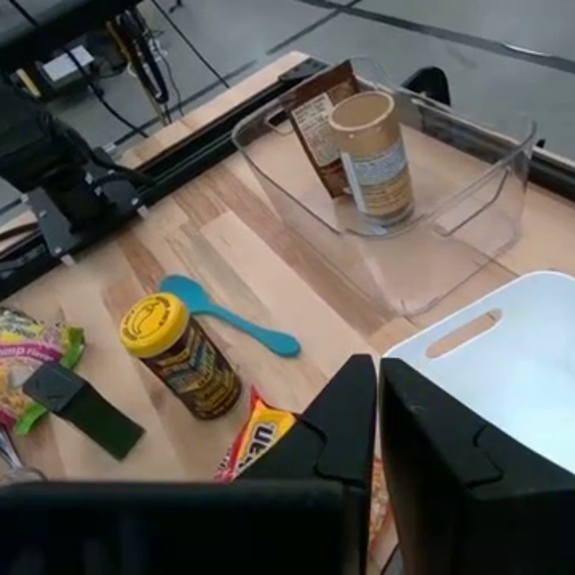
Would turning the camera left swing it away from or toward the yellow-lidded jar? toward
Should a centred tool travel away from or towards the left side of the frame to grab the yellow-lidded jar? towards
